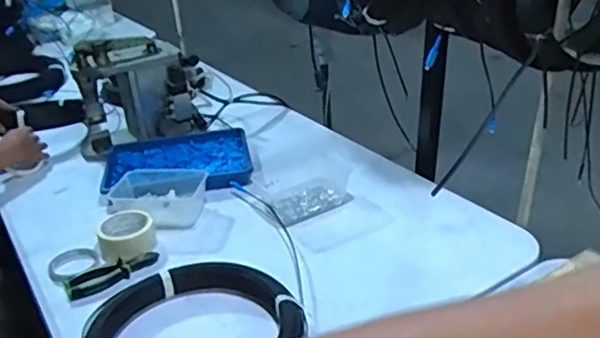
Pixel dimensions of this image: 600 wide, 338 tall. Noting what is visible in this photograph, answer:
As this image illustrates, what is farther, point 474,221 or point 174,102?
point 174,102

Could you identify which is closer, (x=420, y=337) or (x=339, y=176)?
(x=420, y=337)

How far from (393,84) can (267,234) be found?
77.5 centimetres

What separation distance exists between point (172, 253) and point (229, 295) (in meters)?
0.161

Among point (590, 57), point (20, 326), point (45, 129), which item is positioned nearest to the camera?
point (590, 57)

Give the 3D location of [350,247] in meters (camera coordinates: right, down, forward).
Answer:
(0.091, 0.143, 1.078)

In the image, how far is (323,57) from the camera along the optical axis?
2.656 metres

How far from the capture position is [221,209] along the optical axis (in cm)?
121.3

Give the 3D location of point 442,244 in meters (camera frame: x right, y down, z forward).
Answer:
(0.254, 0.134, 1.061)

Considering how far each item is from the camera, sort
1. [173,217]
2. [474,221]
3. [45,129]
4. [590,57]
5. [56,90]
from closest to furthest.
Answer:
[590,57], [474,221], [173,217], [45,129], [56,90]

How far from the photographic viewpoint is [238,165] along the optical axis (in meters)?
1.348

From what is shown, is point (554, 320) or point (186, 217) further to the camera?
point (186, 217)

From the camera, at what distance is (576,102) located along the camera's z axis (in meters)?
1.366

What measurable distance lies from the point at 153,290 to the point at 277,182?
0.377 meters

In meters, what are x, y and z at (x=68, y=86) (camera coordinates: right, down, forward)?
(-0.784, -0.279, 2.017)

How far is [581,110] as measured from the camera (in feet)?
4.520

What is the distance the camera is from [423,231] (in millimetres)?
1082

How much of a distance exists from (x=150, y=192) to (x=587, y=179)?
1.034 m

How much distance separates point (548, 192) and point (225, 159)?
81.4 cm

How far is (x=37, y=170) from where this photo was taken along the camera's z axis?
4.808 feet

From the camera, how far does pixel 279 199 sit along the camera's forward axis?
46.29 inches

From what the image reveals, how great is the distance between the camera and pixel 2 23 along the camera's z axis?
2217 mm

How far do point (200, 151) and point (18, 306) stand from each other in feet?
1.723
